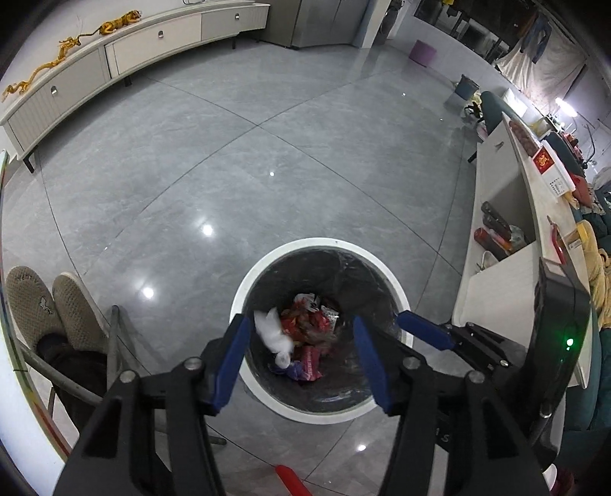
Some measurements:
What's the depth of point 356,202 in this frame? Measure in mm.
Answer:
~711 millimeters
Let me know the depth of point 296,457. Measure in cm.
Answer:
~39.9 centimeters
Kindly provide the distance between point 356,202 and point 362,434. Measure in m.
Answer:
~0.667 meters
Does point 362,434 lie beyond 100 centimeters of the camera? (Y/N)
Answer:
N
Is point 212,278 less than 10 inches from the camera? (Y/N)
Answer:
N
